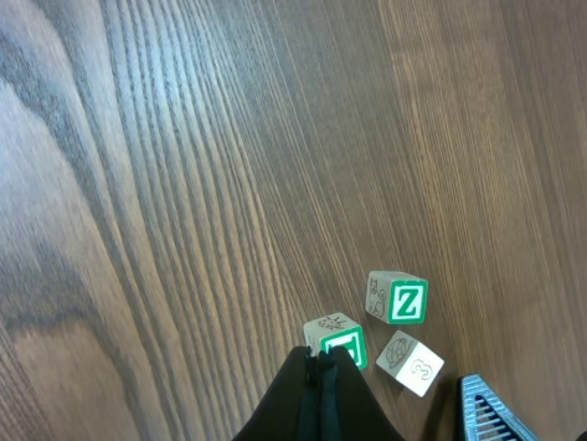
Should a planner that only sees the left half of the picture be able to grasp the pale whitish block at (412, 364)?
No.

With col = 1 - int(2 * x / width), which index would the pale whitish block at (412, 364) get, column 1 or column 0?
Column 0.

